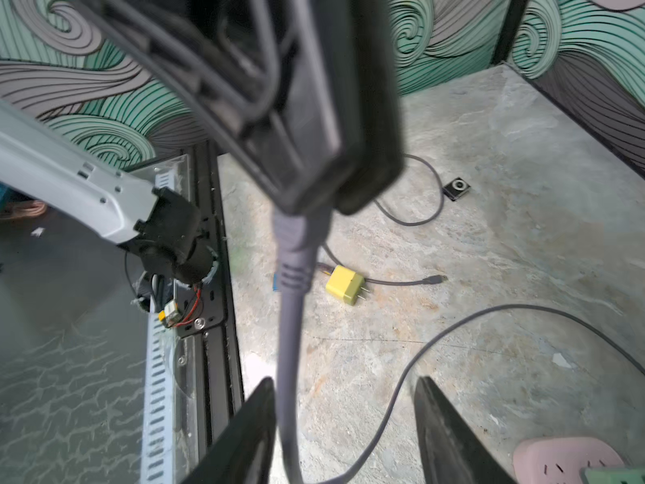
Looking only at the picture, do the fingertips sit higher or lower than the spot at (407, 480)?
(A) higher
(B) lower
A
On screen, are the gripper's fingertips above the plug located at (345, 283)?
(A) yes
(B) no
B
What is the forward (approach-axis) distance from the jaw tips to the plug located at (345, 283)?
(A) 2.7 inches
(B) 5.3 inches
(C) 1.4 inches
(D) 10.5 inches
D
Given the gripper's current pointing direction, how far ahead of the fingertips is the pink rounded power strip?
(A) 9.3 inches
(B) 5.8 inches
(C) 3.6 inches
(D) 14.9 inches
C
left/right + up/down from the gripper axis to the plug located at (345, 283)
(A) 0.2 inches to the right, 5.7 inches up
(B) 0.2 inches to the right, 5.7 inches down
B
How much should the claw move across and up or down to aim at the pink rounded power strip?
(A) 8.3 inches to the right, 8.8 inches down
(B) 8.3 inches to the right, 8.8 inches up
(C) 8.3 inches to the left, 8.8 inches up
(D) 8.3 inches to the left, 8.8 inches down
A
